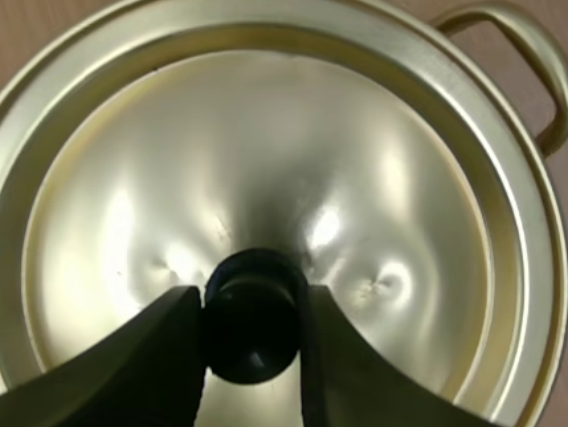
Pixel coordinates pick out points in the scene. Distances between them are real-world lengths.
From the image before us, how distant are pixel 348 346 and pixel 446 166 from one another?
9.1 centimetres

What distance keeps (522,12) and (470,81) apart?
0.333ft

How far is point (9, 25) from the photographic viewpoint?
0.732 ft

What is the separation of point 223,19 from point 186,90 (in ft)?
0.08

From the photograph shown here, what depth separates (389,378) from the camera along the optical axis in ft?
0.24

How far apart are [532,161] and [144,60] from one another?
12.2 cm

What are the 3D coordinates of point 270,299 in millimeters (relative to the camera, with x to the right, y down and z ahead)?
(-3, 20, 123)

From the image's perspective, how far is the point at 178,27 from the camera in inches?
6.07

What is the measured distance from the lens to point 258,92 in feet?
0.53

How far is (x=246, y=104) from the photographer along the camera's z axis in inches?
6.34

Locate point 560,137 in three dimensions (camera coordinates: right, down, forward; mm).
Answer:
(126, -35, 227)

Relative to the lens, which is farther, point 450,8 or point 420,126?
point 450,8

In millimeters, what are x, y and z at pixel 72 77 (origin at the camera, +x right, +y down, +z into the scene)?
(-64, -41, 155)

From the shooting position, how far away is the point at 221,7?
0.501ft

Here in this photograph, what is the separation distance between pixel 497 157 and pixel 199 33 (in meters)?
0.10

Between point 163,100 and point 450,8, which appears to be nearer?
point 163,100

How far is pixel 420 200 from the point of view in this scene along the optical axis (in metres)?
0.16

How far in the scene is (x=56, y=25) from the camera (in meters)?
0.22

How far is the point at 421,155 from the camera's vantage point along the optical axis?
0.16 metres

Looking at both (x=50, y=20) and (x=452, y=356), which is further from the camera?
(x=50, y=20)

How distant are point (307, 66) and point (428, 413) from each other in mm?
120
